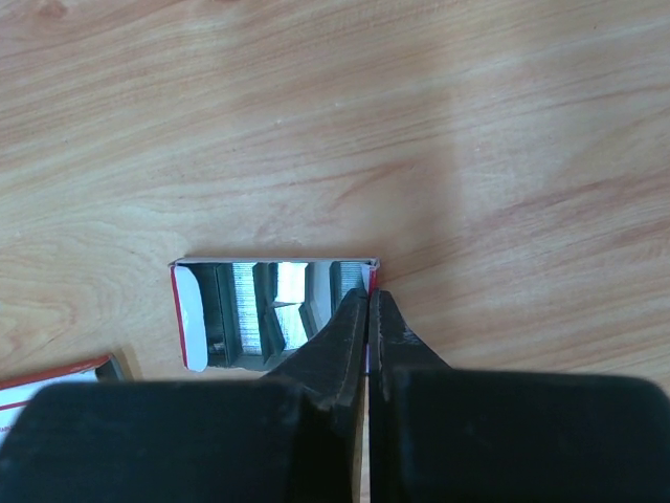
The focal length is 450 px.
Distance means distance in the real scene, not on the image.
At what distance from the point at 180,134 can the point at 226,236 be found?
0.04 metres

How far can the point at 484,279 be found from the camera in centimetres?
14.3

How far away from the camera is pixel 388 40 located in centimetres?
13.0

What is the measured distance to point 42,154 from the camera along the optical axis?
0.520ft

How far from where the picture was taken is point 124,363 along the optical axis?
6.89 inches

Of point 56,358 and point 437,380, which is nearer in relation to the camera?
point 437,380

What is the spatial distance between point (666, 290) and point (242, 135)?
0.14 metres

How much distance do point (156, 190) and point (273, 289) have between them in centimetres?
5.2

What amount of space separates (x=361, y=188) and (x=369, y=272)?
2.7 cm

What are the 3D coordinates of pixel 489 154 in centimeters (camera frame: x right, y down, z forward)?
(4.7, -2.9, 13.3)

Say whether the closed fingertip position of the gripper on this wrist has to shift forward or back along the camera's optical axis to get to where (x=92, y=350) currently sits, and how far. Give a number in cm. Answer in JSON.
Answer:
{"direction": "forward", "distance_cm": 2.7}

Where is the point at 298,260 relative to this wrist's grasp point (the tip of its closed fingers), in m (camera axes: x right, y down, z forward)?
(-0.017, -0.014, 0.001)

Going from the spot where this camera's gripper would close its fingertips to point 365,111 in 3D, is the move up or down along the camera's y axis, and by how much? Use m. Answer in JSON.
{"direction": "up", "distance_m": 0.060}

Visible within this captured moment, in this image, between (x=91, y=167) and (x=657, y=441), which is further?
(x=91, y=167)

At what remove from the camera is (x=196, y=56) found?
141 millimetres

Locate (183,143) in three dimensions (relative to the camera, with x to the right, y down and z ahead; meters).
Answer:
(-0.049, -0.035, 0.149)

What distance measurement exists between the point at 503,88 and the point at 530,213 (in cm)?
3.8

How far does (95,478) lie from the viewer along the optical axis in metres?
0.03

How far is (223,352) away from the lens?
0.513 feet

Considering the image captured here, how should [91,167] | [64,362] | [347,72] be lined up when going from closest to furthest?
[347,72]
[91,167]
[64,362]

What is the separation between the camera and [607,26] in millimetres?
119

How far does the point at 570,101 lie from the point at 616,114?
14 mm

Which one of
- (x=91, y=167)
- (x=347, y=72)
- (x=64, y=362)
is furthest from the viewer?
(x=64, y=362)

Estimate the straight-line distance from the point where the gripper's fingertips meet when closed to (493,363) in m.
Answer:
0.05

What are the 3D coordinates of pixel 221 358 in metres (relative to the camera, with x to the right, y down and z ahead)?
(-0.039, 0.037, 0.157)

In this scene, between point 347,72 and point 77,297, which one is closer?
point 347,72

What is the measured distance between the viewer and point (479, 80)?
12.8cm
